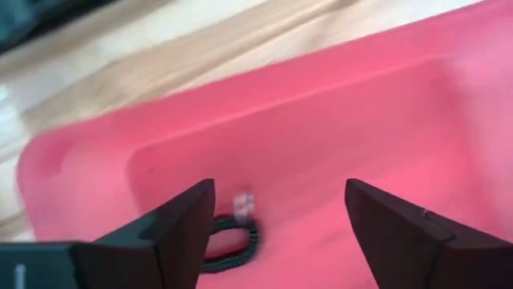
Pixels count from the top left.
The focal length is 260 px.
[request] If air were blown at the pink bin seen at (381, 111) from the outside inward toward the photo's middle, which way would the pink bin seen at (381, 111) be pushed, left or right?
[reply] left
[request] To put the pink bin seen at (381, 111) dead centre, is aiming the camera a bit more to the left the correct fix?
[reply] no
